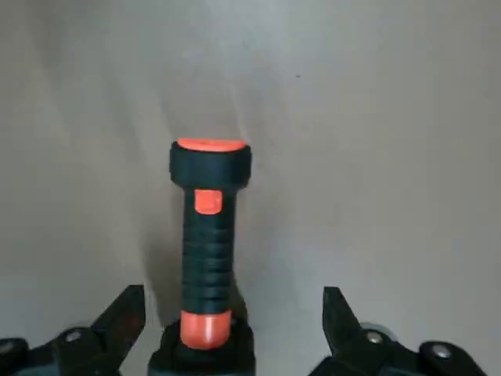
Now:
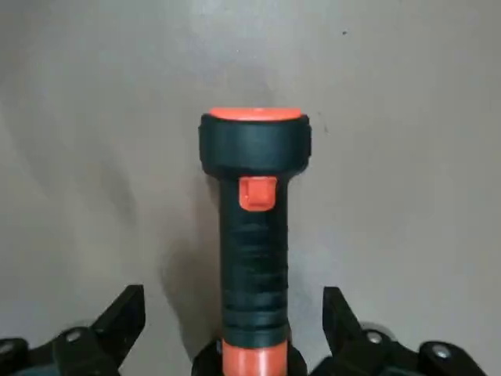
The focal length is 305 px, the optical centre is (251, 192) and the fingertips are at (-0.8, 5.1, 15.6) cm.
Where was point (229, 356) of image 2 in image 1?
[185, 319]
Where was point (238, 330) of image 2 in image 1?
[192, 300]
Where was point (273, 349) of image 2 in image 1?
[217, 316]
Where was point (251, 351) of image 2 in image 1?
[201, 316]
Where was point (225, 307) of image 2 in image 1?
[183, 282]
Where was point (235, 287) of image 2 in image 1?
[191, 268]
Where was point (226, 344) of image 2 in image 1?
[184, 311]
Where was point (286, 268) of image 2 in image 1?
[232, 256]
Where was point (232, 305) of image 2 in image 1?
[187, 281]
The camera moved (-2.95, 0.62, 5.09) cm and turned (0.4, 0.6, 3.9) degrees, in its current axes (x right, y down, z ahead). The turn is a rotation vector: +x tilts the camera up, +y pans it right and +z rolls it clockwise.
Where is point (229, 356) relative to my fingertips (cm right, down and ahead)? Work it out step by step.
Match in image 1: (185, 319)
Lens distortion: small
Corrected for the turn = (185, 319) rotated by (-0.4, -0.6, -3.9) degrees = (190, 326)
Disparity in x = 190 - 229 = -39 px
Pixels from centre = 190 - 251 = -61 px
Depth = (focal length * move right - pixels from centre * move ahead) / disparity = (305 * (-2.95) - (-61) * 5.09) / (-39) = (-899.75 - (-310.49)) / (-39) = -589.26 / (-39) = 15.1 cm
Right of the camera = (x - centre x) * depth / focal length = (229 - 251) * 15.1 / 305 = -1.1 cm
Down from the camera = (y - centre y) * depth / focal length = (356 - 192) * 15.1 / 305 = 8.1 cm
From the fingertips = (right, down, depth) - fingertips = (-1.1, 8.1, 15.1) - (-0.8, 5.1, 15.6) = (-0.3, 3.0, -0.5) cm
Is that point where the fingertips would close? no
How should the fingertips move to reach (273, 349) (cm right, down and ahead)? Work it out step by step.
Match in image 1: (217, 316)
Lens distortion: small
Corrected for the turn = (217, 316) rotated by (-0.4, -0.6, -3.9) degrees = (222, 321)
Disparity in x = 222 - 273 = -51 px
Pixels from centre = 222 - 251 = -29 px
Depth = (focal length * move right - pixels from centre * move ahead) / disparity = (305 * (-2.95) - (-29) * 5.09) / (-51) = (-899.75 - (-147.61)) / (-51) = -752.14 / (-51) = 14.7 cm
Right of the camera = (x - centre x) * depth / focal length = (273 - 251) * 14.7 / 305 = 1.1 cm
Down from the camera = (y - centre y) * depth / focal length = (349 - 192) * 14.7 / 305 = 7.6 cm
From the fingertips = (right, down, depth) - fingertips = (1.1, 7.6, 14.7) - (-0.8, 5.1, 15.6) = (1.9, 2.5, -0.9) cm
Is that point where the fingertips would close? no
